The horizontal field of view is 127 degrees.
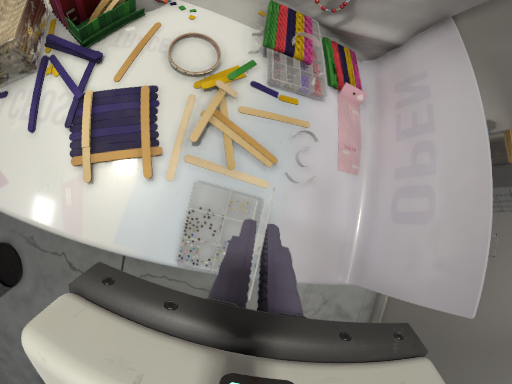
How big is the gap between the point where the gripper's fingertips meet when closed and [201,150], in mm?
129

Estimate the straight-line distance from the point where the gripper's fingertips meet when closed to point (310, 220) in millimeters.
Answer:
143

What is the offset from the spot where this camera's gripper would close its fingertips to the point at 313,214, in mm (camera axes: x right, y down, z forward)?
(81, -5, 124)

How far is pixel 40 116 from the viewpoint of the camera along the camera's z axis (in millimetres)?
188

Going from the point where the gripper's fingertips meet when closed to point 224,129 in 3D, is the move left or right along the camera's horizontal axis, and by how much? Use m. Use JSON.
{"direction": "left", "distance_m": 0.042}

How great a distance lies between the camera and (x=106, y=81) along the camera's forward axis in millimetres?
224

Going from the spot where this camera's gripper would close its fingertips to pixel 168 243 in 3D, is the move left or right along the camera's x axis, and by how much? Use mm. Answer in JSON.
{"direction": "left", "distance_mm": 104}

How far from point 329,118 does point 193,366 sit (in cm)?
37.5

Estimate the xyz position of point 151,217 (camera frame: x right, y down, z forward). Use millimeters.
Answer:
(-119, 29, 244)

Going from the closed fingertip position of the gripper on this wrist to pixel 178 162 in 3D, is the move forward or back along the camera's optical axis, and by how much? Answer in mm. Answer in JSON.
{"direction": "forward", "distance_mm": 54}

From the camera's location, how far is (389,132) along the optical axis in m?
0.35

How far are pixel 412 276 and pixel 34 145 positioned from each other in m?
0.51

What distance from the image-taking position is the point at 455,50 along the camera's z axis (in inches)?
8.62

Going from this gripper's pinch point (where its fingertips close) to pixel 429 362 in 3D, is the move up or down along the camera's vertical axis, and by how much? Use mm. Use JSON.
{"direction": "down", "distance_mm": 21}

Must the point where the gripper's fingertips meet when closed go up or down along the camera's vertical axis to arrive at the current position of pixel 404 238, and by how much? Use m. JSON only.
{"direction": "down", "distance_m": 0.028}

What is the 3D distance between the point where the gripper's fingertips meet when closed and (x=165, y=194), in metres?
0.12

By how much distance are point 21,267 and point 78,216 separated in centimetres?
100.3

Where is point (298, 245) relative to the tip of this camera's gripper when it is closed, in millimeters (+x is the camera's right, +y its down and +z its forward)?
(57, 38, 111)

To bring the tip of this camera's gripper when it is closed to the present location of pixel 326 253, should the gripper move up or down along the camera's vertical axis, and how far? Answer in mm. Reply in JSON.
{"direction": "down", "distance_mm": 57}

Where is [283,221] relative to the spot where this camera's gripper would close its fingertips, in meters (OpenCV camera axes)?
(0.034, 0.002, 0.104)
